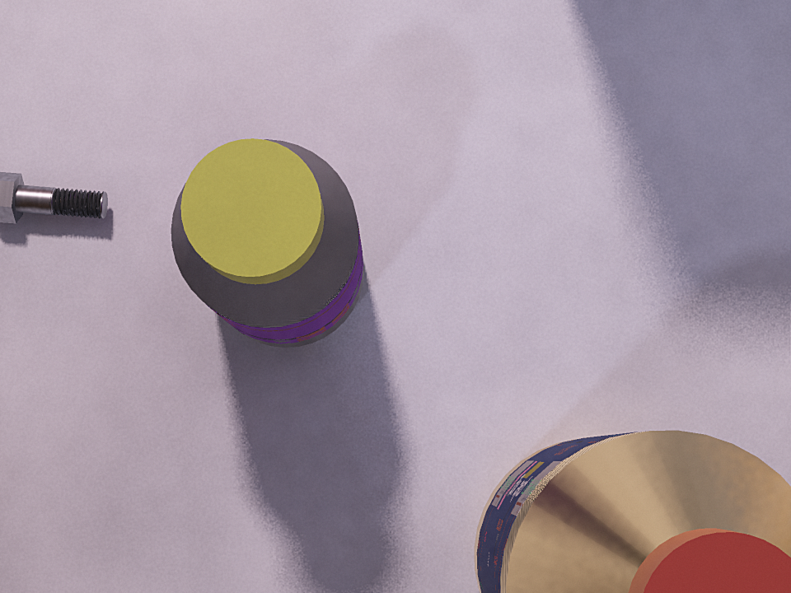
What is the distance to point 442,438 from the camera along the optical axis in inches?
15.75

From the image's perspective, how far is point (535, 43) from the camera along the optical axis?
0.41m

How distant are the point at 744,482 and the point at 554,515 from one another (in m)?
0.04

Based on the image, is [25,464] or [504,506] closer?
[504,506]

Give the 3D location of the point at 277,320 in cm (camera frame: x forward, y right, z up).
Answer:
(33.1, -2.8, -0.6)

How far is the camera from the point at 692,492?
0.27 m

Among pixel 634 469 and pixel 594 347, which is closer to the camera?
pixel 634 469

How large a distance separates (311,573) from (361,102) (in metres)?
0.14

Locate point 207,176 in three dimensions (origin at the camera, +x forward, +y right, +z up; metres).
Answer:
(0.304, -0.040, 0.026)

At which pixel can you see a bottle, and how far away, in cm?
(269,241), 30.3 cm

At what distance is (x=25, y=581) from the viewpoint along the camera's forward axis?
395mm

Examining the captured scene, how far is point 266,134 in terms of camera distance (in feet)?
1.34

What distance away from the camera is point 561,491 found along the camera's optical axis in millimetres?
281

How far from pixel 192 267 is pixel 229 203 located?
0.03 m

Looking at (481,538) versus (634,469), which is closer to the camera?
(634,469)

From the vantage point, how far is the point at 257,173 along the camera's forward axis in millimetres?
304

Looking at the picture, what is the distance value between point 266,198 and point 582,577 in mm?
104

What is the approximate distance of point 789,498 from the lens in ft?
0.92
